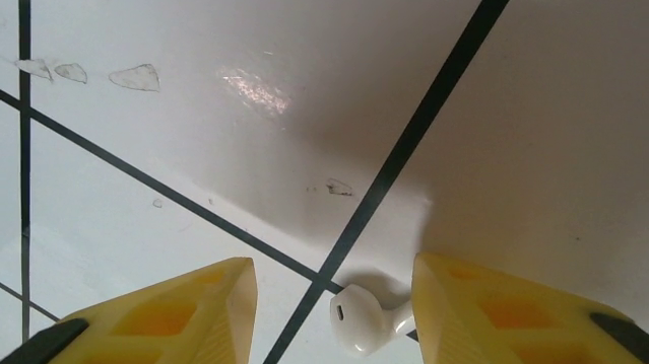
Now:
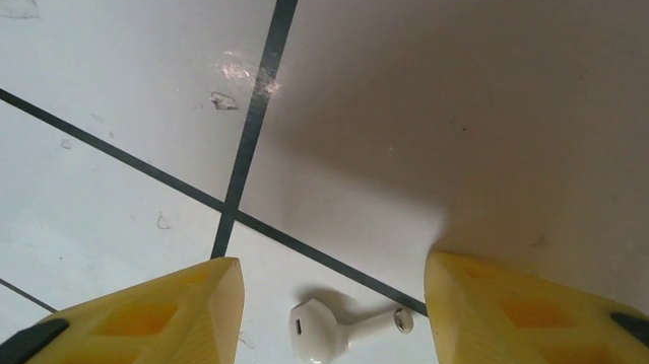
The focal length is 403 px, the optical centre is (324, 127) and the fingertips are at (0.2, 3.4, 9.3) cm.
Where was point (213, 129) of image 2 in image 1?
[324, 208]
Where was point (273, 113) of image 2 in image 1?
[390, 204]
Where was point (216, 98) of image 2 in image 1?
[332, 184]
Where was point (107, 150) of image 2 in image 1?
[202, 214]
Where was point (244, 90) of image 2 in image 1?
[361, 180]
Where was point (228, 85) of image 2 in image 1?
[345, 174]
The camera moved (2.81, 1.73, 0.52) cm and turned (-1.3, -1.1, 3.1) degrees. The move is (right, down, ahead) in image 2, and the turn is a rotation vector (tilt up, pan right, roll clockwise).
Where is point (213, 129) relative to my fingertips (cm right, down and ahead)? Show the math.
Same point in image 1: (324, 208)
Lens distortion: small
With the camera's turn undone = (324, 208) rotated by (1.3, 1.1, -3.1) degrees = (336, 198)
Disparity in x = 336 - 213 = 123 px
Pixels from centre = 336 - 324 = 12 px
Depth = (focal length * move right - pixels from centre * move ahead) / disparity = (403 * 2.81 - 12 * 0.52) / 123 = (1132.43 - 6.24) / 123 = 1126.19 / 123 = 9.2 cm
Right of the camera = (x - centre x) * depth / focal length = (213 - 324) * 9.2 / 403 = -2.5 cm
Down from the camera = (y - centre y) * depth / focal length = (129 - 127) * 9.2 / 403 = 0.0 cm
From the fingertips = (right, down, depth) - fingertips = (-2.5, 0.0, 9.2) - (0.2, 3.4, 9.3) = (-2.7, -3.4, -0.1) cm
Between the fingers? no
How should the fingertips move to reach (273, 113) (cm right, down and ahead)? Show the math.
Same point in image 1: (390, 204)
Lens distortion: small
With the camera's turn undone = (390, 204) rotated by (1.3, 1.1, -3.1) degrees = (402, 191)
Disparity in x = 402 - 273 = 129 px
Pixels from centre = 402 - 324 = 78 px
Depth = (focal length * move right - pixels from centre * move ahead) / disparity = (403 * 2.81 - 78 * 0.52) / 129 = (1132.43 - 40.56) / 129 = 1091.87 / 129 = 8.5 cm
Right of the camera = (x - centre x) * depth / focal length = (273 - 324) * 8.5 / 403 = -1.1 cm
Down from the camera = (y - centre y) * depth / focal length = (113 - 127) * 8.5 / 403 = -0.3 cm
From the fingertips = (right, down, depth) - fingertips = (-1.1, -0.3, 8.5) - (0.2, 3.4, 9.3) = (-1.3, -3.7, -0.8) cm
Between the fingers? no
